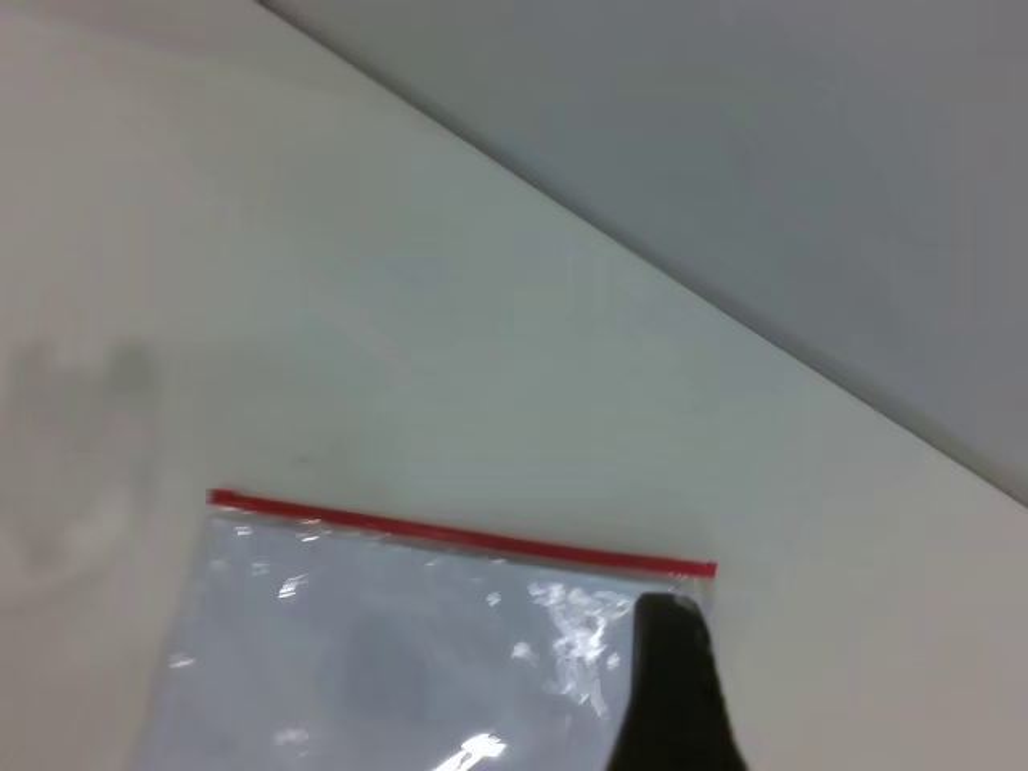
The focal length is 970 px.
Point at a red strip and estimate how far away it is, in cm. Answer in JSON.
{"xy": [230, 498], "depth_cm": 63.6}
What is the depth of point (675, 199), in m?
0.599
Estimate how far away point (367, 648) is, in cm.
58.9
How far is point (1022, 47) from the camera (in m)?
0.351
